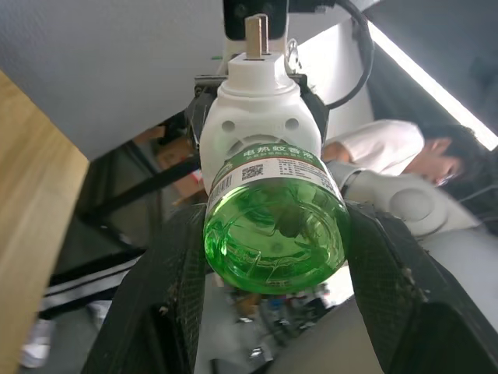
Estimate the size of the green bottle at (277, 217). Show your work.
Physical span ≈ 4.5 cm
Endpoints: (277, 144), (277, 293)
Apparent span = 293 − 144 = 149 px
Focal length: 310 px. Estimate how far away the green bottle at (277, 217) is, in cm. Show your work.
Depth = focal length × physical span / apparent span = 310 × 4.5 / 149 = 9.4 cm
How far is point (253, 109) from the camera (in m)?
0.120
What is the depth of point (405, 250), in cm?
6.8
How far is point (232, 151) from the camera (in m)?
0.130
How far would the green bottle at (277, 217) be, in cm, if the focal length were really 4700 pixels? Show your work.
Depth = focal length × physical span / apparent span = 4700 × 4.5 / 149 = 141.9 cm
